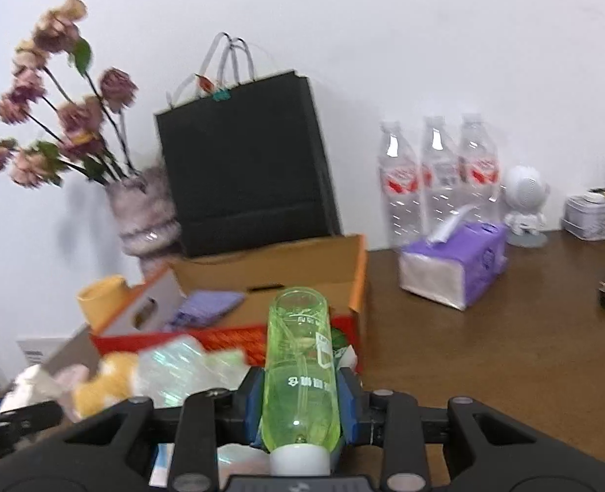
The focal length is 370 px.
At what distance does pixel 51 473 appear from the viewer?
44 mm

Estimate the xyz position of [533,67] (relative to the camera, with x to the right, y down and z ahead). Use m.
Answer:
(0.390, -0.320, 0.478)

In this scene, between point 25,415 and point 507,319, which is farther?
point 507,319

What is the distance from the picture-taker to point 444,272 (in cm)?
39.6

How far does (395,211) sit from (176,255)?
0.398m

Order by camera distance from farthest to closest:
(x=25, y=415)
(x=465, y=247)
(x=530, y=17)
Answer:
(x=530, y=17) → (x=465, y=247) → (x=25, y=415)

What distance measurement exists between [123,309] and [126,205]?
0.715ft

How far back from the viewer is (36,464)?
0.045 meters

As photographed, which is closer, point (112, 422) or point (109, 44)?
point (112, 422)

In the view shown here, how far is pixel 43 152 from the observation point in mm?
506

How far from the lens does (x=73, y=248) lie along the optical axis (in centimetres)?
80.0

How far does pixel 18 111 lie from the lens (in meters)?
0.474

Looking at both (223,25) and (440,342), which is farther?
(223,25)

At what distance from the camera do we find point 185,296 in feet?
1.953

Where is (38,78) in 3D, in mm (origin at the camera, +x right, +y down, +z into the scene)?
(-396, -270, 405)

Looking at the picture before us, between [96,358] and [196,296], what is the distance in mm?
189

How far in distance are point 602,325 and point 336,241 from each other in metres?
0.368

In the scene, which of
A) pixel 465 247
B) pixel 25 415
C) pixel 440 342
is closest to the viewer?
pixel 25 415

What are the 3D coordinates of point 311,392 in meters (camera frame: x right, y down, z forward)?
(0.003, 0.047, 0.112)

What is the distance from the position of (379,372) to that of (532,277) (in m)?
0.269

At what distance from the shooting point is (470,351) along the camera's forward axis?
32.0 centimetres

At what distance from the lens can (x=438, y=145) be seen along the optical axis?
0.541 metres

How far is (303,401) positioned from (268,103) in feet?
1.511
